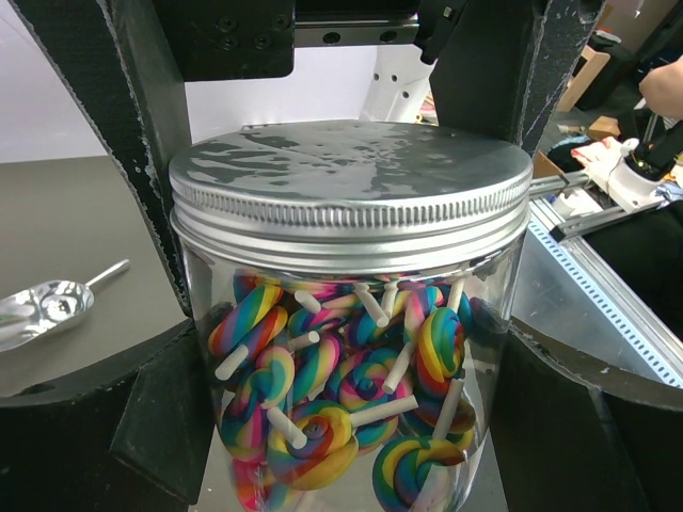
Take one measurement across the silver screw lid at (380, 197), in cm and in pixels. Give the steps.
Physical size: about 7.1 cm
Edge pixels: (173, 197), (528, 197)
Size in the image = 528 - 173 = 355 px
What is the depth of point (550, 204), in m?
0.945
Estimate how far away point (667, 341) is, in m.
0.759
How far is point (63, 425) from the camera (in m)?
0.061
